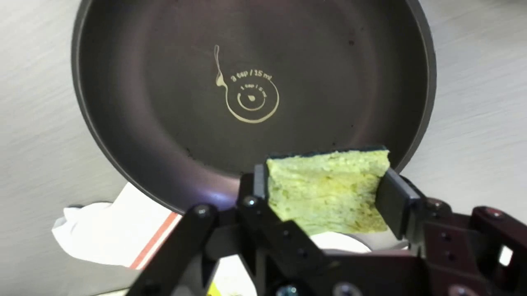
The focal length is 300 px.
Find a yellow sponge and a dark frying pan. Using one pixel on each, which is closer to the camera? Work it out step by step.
Yellow sponge: pixel (322, 185), depth ≈ 15.7 cm
Dark frying pan: pixel (222, 82), depth ≈ 31.2 cm
Depths: 15.7 < 31.2
Answer: yellow sponge
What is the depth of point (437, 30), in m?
0.265
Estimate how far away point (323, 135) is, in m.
0.338
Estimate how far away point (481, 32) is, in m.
0.264
